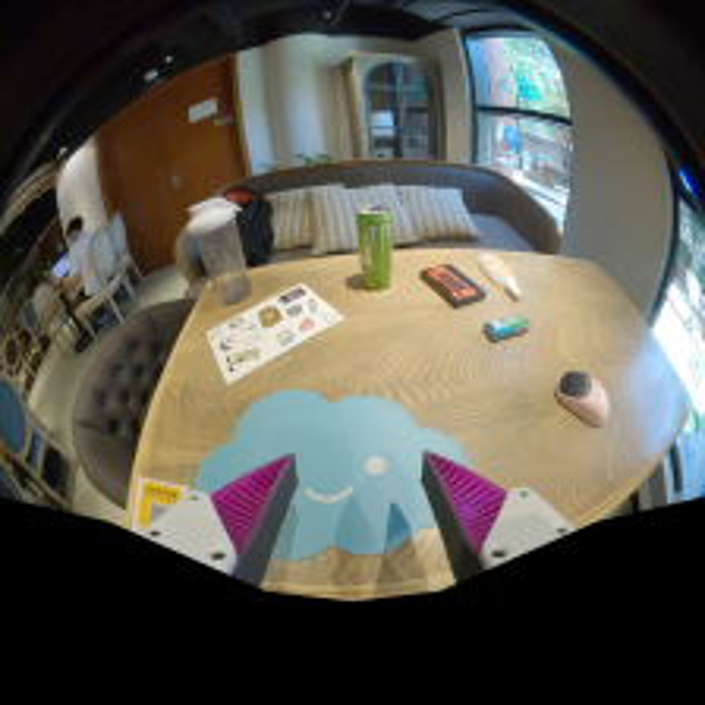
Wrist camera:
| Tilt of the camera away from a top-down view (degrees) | 43 degrees |
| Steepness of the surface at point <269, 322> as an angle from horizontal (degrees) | 1 degree |
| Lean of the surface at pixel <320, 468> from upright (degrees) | 90 degrees |
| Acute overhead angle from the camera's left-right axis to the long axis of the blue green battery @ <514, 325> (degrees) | 9 degrees |
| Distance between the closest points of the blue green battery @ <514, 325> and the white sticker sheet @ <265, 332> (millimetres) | 231 mm |
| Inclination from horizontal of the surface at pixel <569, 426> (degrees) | 0 degrees |
